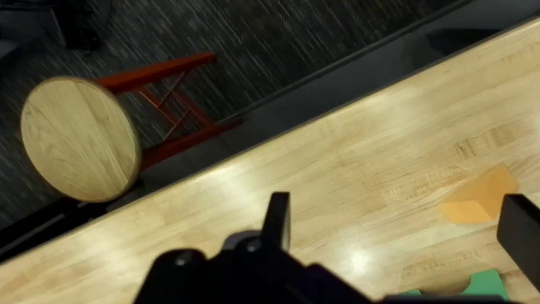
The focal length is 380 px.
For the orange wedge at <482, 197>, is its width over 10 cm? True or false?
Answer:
false
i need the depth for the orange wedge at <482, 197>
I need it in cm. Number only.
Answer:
48.1
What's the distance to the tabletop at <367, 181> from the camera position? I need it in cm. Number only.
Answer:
54.8
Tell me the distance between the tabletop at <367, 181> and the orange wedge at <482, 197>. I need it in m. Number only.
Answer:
0.153
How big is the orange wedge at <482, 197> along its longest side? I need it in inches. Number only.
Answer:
4.0
